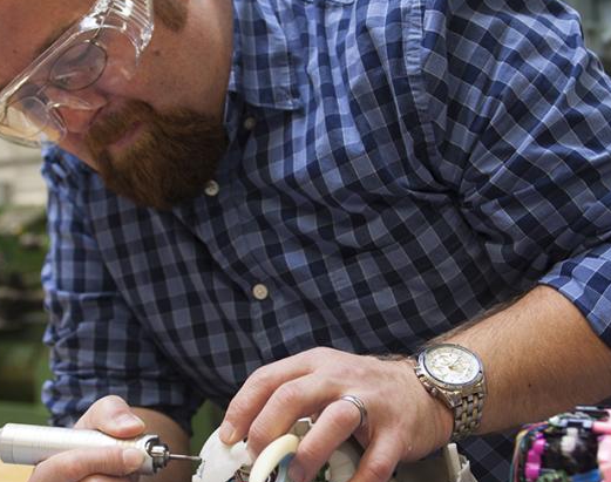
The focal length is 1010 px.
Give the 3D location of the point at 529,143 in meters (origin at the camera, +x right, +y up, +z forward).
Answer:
(0.22, 0.10, 1.02)

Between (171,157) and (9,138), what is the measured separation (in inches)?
8.4

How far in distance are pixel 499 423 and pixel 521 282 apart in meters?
0.27

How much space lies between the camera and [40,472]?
0.94m

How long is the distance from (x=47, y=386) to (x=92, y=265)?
0.17 meters

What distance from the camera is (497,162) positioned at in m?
1.04

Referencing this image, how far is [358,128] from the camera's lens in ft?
3.77

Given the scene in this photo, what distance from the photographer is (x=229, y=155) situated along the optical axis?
123cm

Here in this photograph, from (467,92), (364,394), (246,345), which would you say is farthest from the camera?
(246,345)

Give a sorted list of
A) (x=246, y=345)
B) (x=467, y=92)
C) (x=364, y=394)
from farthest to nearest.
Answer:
(x=246, y=345), (x=467, y=92), (x=364, y=394)

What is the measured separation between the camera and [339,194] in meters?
1.15

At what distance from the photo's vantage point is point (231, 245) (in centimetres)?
123

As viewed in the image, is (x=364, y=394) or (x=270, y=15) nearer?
(x=364, y=394)

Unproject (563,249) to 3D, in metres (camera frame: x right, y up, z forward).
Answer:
(0.25, -0.01, 1.03)

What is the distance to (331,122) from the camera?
1.16 meters

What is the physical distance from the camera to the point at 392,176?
1.13 meters

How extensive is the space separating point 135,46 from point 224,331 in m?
0.39

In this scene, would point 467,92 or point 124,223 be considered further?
point 124,223

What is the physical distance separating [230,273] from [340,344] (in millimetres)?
162

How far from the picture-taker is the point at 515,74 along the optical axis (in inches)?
41.2

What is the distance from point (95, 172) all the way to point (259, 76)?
0.27m

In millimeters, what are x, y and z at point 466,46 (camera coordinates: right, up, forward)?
(168, 205, 1090)
